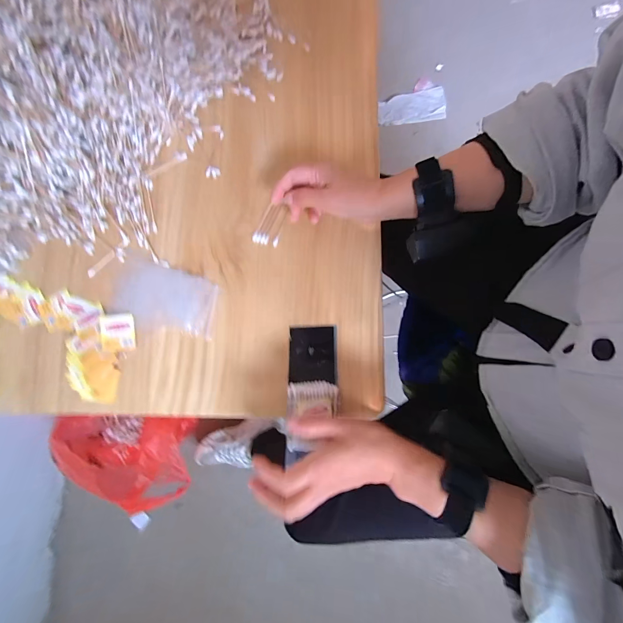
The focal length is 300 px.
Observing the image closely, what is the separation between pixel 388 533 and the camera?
401mm

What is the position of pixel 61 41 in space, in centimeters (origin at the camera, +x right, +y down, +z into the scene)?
(-31.9, -34.4, 38.3)

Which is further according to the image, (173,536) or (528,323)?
(173,536)

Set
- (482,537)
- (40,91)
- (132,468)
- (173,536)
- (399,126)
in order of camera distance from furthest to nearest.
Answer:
(173,536)
(399,126)
(132,468)
(40,91)
(482,537)

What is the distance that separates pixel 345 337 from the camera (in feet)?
1.251

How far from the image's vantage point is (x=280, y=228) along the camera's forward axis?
1.300ft

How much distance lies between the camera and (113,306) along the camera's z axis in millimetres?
384

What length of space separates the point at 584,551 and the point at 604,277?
0.191 metres

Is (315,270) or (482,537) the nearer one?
(482,537)

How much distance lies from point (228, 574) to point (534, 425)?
4.707 ft

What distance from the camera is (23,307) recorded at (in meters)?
0.393

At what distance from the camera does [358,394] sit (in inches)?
14.46

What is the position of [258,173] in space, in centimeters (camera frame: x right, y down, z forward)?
(-7.2, -18.9, 41.0)

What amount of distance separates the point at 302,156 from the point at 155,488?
79.1cm

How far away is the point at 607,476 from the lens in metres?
0.175

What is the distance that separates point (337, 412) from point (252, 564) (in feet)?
4.344

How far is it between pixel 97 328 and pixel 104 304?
0.032 metres

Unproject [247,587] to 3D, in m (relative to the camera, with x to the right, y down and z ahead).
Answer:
(-0.248, 1.072, 1.167)

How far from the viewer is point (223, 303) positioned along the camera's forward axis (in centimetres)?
38.3

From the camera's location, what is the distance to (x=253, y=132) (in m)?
0.425

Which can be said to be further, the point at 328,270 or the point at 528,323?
the point at 328,270

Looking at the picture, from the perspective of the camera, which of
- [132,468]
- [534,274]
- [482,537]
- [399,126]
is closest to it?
[482,537]

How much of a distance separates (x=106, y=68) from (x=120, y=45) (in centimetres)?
4.8
